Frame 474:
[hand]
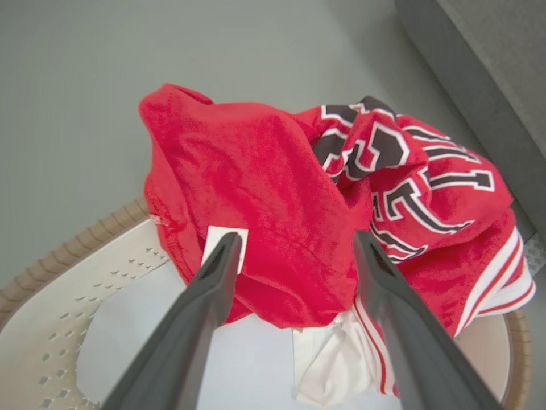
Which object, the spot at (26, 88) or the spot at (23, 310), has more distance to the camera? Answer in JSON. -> {"estimate": "spot at (26, 88)"}
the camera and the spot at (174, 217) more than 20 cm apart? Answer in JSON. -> {"estimate": false}
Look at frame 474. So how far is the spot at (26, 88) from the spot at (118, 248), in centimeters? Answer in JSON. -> {"estimate_cm": 28.9}
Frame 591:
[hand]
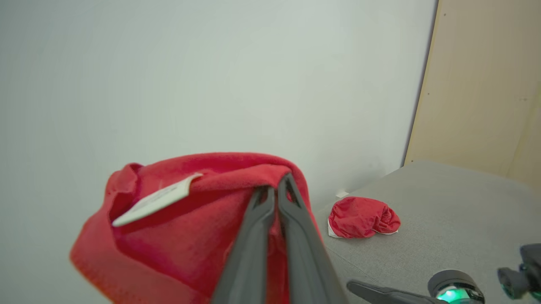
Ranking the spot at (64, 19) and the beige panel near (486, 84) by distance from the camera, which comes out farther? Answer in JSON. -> {"estimate": "beige panel near (486, 84)"}
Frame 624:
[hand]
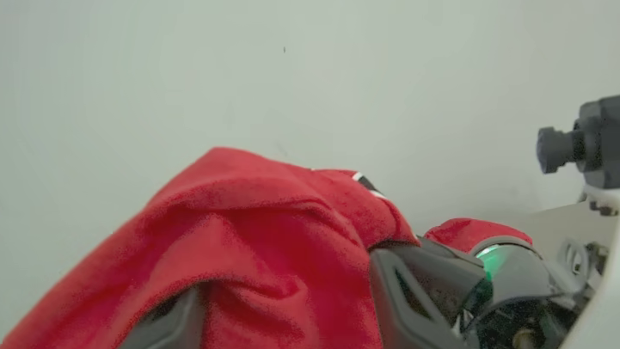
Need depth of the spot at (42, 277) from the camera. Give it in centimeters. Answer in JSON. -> {"estimate_cm": 56.6}
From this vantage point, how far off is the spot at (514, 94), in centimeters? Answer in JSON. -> {"estimate_cm": 112.1}
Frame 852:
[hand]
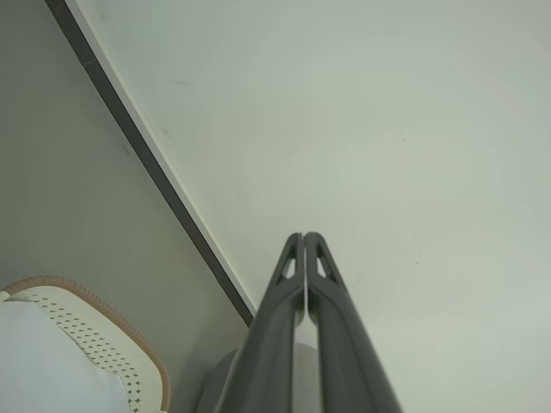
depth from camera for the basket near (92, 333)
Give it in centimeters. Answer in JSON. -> {"estimate_cm": 40.2}
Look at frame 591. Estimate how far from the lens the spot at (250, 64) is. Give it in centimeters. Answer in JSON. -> {"estimate_cm": 61.6}
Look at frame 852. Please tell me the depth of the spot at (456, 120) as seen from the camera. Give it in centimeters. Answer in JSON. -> {"estimate_cm": 54.8}
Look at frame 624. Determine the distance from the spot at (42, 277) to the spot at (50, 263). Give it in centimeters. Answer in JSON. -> {"estimate_cm": 2.3}
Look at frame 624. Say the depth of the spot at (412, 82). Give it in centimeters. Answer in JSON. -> {"estimate_cm": 89.4}
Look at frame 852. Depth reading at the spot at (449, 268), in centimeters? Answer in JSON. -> {"estimate_cm": 71.9}
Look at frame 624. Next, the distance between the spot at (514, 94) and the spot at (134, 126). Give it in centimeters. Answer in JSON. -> {"estimate_cm": 93.5}
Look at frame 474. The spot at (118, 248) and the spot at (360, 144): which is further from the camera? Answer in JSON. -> {"estimate": "spot at (118, 248)"}
